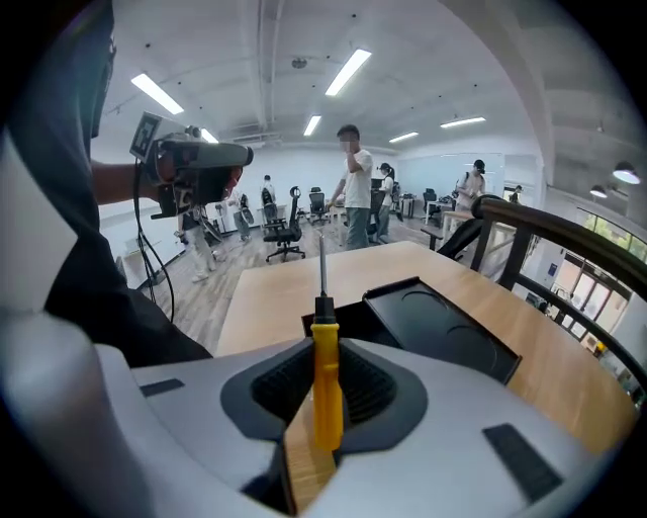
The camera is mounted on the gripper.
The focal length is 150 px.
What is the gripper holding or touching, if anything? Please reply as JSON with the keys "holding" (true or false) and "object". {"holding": true, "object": "screwdriver with a yellow handle"}
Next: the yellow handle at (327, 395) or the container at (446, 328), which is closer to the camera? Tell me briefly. The yellow handle, it seems.
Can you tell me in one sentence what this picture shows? A gripper holds a yellow-handled screwdriver upright over a wooden table with a black tray on it, in a bright, open room where several people stand among desks and office chairs.
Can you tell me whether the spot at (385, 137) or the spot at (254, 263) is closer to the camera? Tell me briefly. The spot at (254, 263), by the look of it.
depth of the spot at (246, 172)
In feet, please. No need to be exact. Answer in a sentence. It's 14 ft away.
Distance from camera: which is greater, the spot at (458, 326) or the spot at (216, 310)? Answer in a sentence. That would be the spot at (216, 310).
